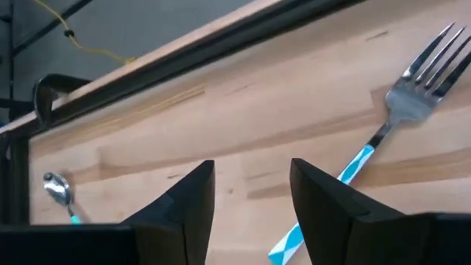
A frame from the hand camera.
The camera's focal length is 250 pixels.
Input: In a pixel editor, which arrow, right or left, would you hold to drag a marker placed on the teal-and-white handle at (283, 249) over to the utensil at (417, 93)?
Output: Right
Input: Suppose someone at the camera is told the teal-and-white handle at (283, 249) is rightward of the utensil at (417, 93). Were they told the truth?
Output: No
